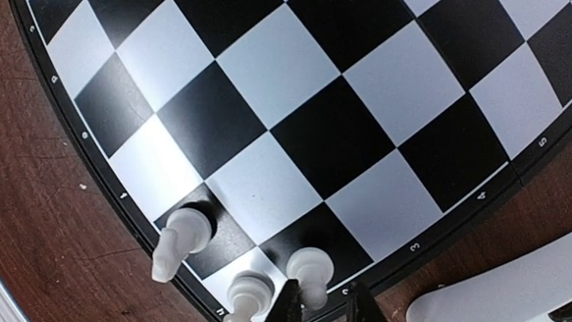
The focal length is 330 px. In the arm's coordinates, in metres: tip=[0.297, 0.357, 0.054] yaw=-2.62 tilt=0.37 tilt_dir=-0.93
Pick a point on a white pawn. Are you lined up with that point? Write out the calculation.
White pawn: pixel (310, 266)
Spot straight below the gripper: (324, 295)
Error right in the picture ≈ -0.005 m
Error up in the picture ≈ 0.006 m
Picture right, in the arm's axes = (cos(yaw), sin(yaw)) = (cos(-2.62), sin(-2.62)) = (-0.867, -0.498)
Picture up, in the arm's axes = (-sin(yaw), cos(yaw)) = (0.498, -0.867)
Move = error right · picture right + error up · picture up = -0.005 · (-0.867, -0.498) + 0.006 · (0.498, -0.867) = (0.007, -0.003) m
Target = tip + move = (0.297, 0.357) + (0.007, -0.003) = (0.304, 0.354) m
Distance to move = √(0.007² + (-0.003)²) = 0.008 m
Lined up (within 0.02 m)? 0.008 < 0.02, so yes
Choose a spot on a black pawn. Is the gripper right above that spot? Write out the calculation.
Black pawn: pixel (565, 315)
Spot straight below the gripper: (324, 295)
Error right in the picture ≈ 0.117 m
Error up in the picture ≈ -0.045 m
Picture right, in the arm's axes = (cos(yaw), sin(yaw)) = (cos(-2.62), sin(-2.62)) = (-0.867, -0.498)
Picture up, in the arm's axes = (-sin(yaw), cos(yaw)) = (0.498, -0.867)
Move = error right · picture right + error up · picture up = 0.117 · (-0.867, -0.498) + (-0.045) · (0.498, -0.867) = (-0.124, -0.019) m
Target = tip + move = (0.297, 0.357) + (-0.124, -0.019) = (0.173, 0.338) m
Distance to move = √((-0.124)² + (-0.019)²) = 0.125 m
Lined up (within 0.02 m)? 0.125 ≥ 0.02, so no
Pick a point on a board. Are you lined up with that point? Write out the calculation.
Board: pixel (340, 66)
Spot straight below the gripper: (324, 295)
Error right in the picture ≈ 0.006 m
Error up in the picture ≈ 0.070 m
Picture right, in the arm's axes = (cos(yaw), sin(yaw)) = (cos(-2.62), sin(-2.62)) = (-0.867, -0.498)
Picture up, in the arm's axes = (-sin(yaw), cos(yaw)) = (0.498, -0.867)
Move = error right · picture right + error up · picture up = 0.006 · (-0.867, -0.498) + 0.070 · (0.498, -0.867) = (0.030, -0.064) m
Target = tip + move = (0.297, 0.357) + (0.030, -0.064) = (0.327, 0.293) m
Distance to move = √(0.030² + (-0.064)²) = 0.071 m
Lined up (within 0.02 m)? 0.071 ≥ 0.02, so no
